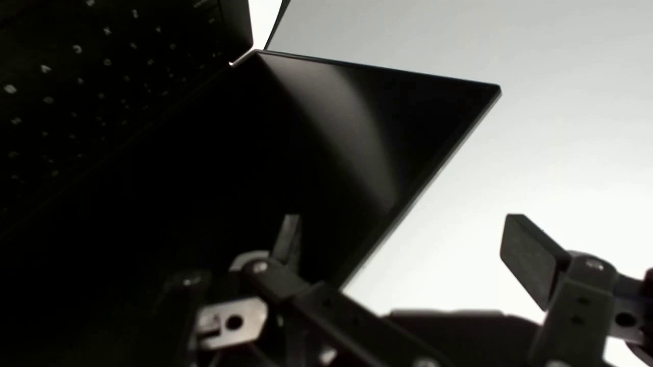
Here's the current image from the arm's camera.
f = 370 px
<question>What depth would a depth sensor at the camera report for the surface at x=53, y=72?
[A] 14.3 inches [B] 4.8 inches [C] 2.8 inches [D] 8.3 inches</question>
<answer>[D] 8.3 inches</answer>
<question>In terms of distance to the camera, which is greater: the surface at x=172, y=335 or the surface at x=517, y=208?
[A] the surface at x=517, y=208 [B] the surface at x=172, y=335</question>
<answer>[A] the surface at x=517, y=208</answer>
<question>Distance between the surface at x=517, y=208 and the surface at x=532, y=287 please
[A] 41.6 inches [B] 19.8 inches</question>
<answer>[A] 41.6 inches</answer>
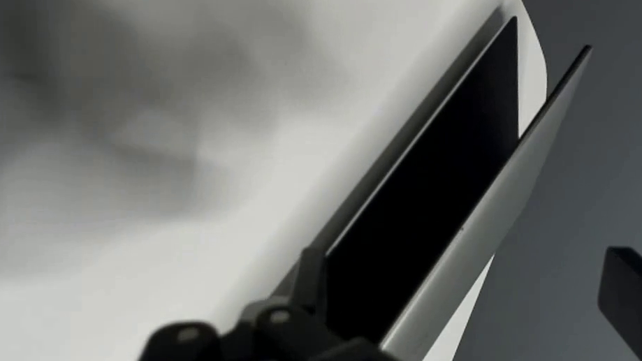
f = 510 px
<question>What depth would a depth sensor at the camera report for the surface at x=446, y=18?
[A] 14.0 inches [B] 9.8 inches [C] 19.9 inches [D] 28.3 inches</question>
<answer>[B] 9.8 inches</answer>
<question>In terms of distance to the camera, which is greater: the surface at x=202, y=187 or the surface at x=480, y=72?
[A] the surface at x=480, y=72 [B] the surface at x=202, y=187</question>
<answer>[A] the surface at x=480, y=72</answer>
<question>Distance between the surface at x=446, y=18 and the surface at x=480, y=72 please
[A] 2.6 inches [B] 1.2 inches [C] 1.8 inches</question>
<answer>[C] 1.8 inches</answer>
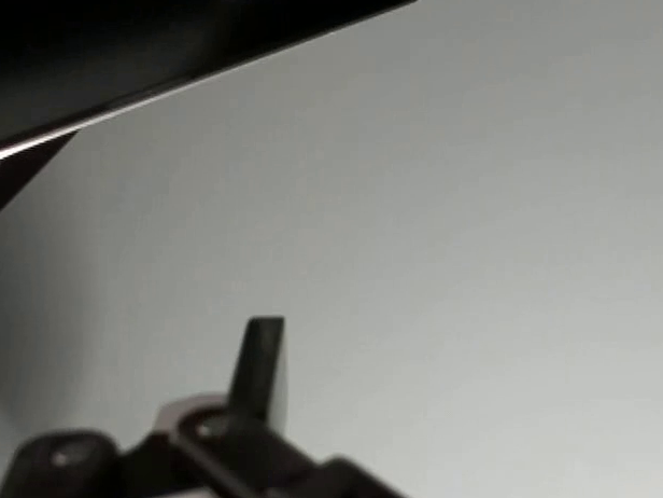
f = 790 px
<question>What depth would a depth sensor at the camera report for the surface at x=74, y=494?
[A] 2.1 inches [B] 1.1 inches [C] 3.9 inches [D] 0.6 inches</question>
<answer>[C] 3.9 inches</answer>
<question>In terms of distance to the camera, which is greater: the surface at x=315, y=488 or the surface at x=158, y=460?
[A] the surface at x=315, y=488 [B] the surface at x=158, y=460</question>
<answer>[B] the surface at x=158, y=460</answer>
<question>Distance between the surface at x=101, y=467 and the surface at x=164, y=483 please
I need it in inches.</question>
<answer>0.4 inches</answer>
